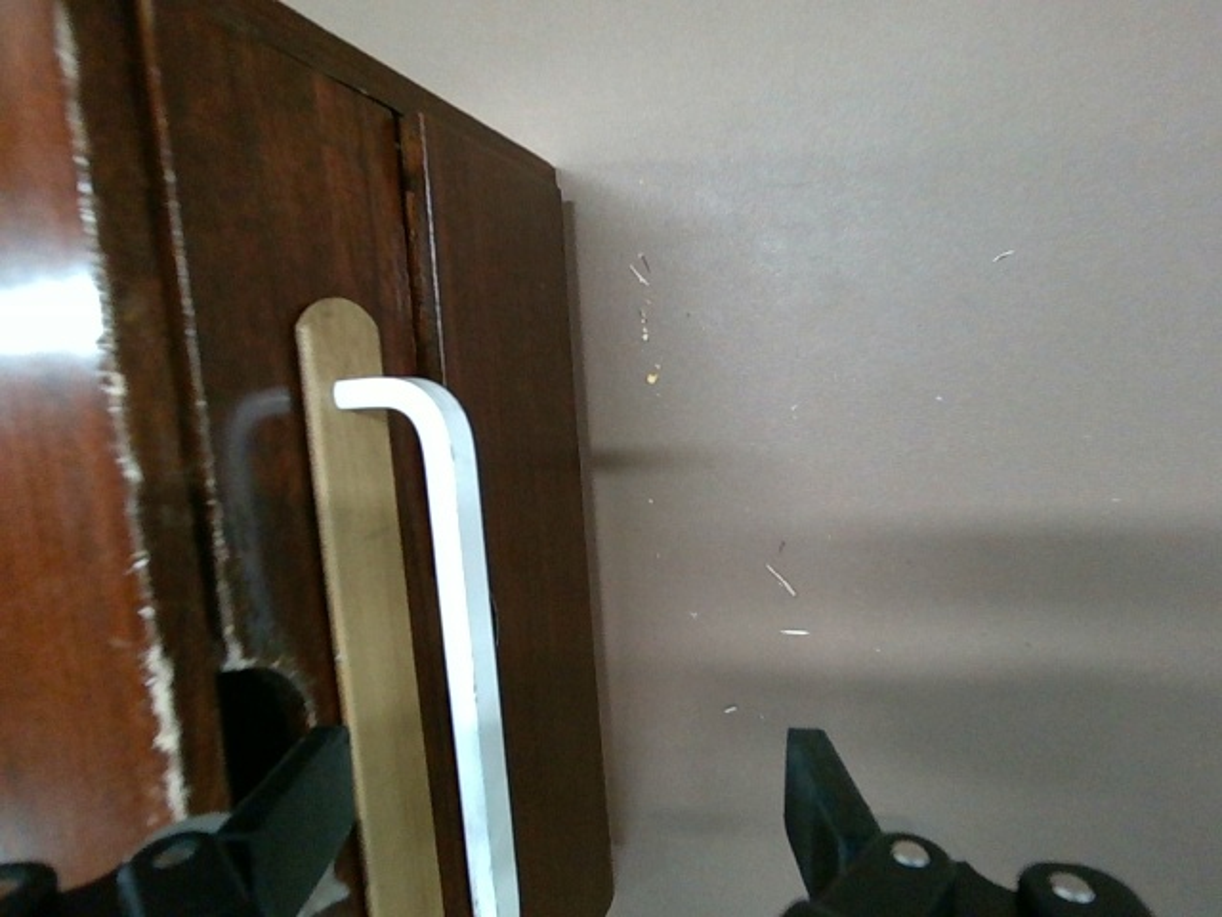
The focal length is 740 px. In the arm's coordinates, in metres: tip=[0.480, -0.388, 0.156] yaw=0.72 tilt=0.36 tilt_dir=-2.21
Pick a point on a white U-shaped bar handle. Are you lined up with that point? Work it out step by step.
White U-shaped bar handle: pixel (451, 478)
Spot straight below the gripper: (724, 550)
Error right in the picture ≈ -0.032 m
Error up in the picture ≈ 0.057 m
Picture right, in the arm's axes = (cos(yaw), sin(yaw)) = (cos(0.72), sin(0.72)) = (0.752, 0.659)
Picture up, in the arm's axes = (-sin(yaw), cos(yaw)) = (-0.659, 0.752)
Move = error right × picture right + error up × picture up = -0.032 × (0.752, 0.659) + 0.057 × (-0.659, 0.752) = (-0.062, 0.022) m
Goal = tip + move = (0.480, -0.388) + (-0.062, 0.022) = (0.418, -0.366) m
Length of the move = √((-0.062)² + 0.022²) = 0.066 m
Lined up (within 0.02 m)? 0.066 ≥ 0.02, so no
